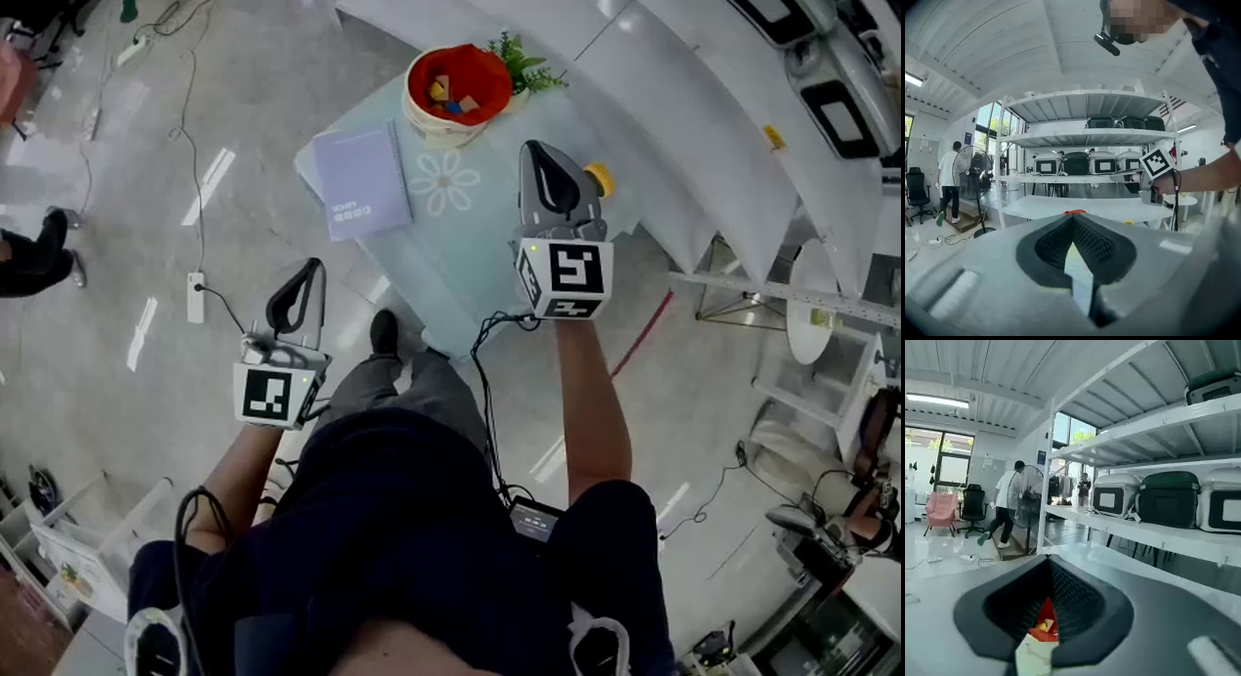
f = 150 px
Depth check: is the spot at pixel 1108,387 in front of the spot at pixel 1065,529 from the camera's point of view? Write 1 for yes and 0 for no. 1
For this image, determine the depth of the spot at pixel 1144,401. 2.9ft
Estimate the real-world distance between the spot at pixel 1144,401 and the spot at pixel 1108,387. 1.1ft
